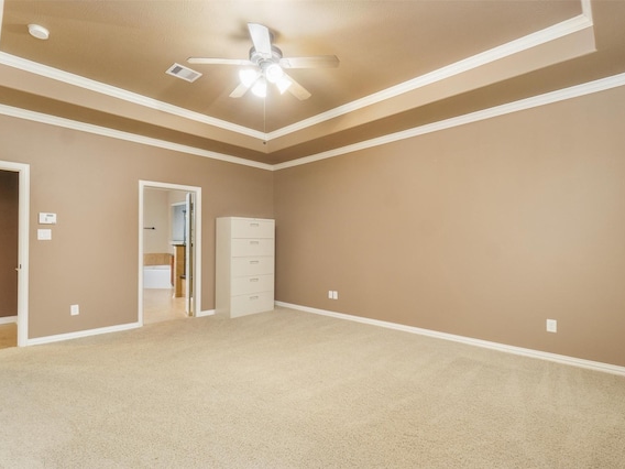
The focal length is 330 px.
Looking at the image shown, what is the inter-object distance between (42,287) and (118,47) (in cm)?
267

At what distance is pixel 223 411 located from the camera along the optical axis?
7.24 ft

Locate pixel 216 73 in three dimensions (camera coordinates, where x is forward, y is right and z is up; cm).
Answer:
(324, -94, 157)

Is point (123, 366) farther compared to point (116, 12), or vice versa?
point (123, 366)

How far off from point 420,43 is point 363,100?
3.67ft

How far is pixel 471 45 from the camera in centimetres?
279

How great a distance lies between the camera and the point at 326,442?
187cm

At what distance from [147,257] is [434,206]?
7884 mm

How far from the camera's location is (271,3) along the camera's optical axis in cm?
234

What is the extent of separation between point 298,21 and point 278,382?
2.81 meters

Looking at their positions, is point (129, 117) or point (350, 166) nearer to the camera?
point (129, 117)

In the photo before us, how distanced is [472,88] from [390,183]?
156 cm

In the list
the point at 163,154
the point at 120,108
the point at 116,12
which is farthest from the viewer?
the point at 163,154

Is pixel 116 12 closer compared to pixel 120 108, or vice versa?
pixel 116 12

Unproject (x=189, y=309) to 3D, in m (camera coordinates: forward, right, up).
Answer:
(4.93, -1.82, -1.12)

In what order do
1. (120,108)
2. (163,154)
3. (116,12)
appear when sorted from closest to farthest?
(116,12) < (120,108) < (163,154)

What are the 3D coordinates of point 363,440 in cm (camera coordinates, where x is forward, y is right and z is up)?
(188, 29, -117)

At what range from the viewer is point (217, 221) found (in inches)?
202

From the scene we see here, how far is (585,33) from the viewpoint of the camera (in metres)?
2.44

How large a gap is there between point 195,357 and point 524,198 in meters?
3.60

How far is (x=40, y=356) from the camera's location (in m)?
3.24

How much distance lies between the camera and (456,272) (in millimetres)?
3753

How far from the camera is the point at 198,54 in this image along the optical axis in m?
2.97
